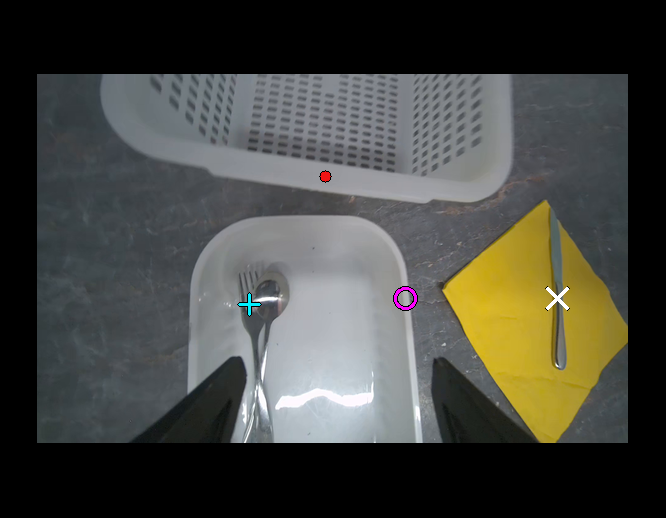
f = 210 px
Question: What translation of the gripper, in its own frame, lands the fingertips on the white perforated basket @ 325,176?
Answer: Head 5mm to the left, 69mm up and 75mm forward.

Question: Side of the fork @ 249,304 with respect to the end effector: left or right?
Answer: Left, that's it.

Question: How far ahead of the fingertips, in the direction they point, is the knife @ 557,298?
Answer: Still 142mm.

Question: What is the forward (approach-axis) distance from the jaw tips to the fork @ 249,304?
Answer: 103mm in the pointing direction.

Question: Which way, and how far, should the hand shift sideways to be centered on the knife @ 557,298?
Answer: It comes to 281mm to the right.

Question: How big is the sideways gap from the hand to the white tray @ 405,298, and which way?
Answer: 57mm to the right, approximately.

